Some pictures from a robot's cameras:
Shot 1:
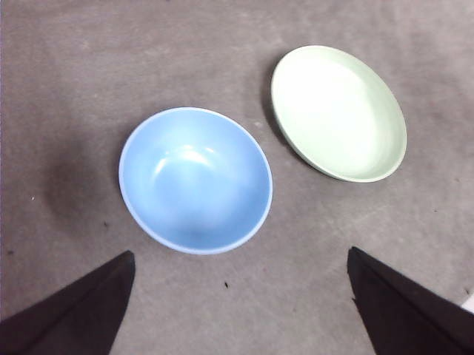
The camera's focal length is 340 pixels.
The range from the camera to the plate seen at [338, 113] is 45.7 centimeters.
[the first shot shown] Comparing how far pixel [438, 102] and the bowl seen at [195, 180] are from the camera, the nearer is the bowl seen at [195, 180].
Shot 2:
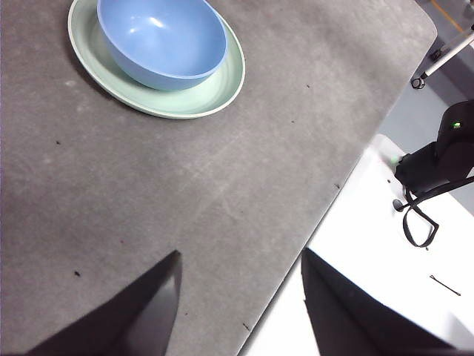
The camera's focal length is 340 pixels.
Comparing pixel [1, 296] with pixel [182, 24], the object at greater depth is pixel [182, 24].
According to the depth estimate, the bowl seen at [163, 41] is 40.9 centimeters from the camera.
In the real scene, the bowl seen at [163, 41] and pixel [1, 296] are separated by 31.1 centimeters, point to point.
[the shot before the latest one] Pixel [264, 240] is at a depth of 35.5 centimeters.
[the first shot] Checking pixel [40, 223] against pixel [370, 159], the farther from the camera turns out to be pixel [370, 159].
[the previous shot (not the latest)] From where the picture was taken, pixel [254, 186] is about 33.3 centimeters away.
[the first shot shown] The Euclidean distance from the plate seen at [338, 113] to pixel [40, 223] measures 36.8 centimeters.
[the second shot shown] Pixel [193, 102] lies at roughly 39.6 centimeters from the camera.
